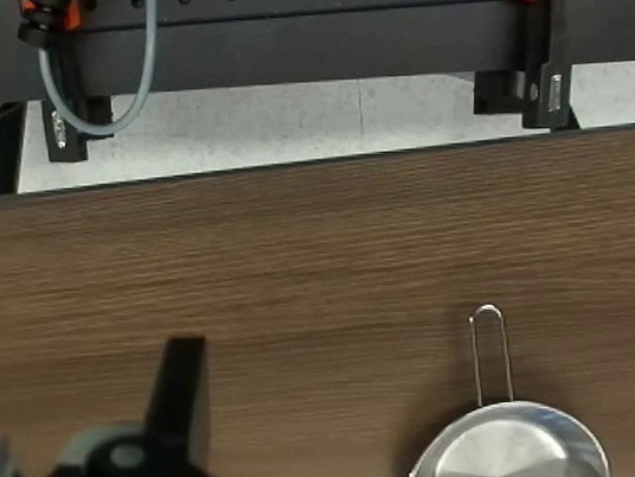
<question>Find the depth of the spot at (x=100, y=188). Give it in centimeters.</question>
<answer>52.7 centimeters</answer>
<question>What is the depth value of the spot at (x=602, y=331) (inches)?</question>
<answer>22.8 inches</answer>
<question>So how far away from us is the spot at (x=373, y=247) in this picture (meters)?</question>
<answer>0.548 meters</answer>
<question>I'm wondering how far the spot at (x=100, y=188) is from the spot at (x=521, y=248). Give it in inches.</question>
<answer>10.5 inches</answer>
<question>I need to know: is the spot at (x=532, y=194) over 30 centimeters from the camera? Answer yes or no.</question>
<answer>yes</answer>
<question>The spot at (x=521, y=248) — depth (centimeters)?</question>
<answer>55.7 centimeters</answer>
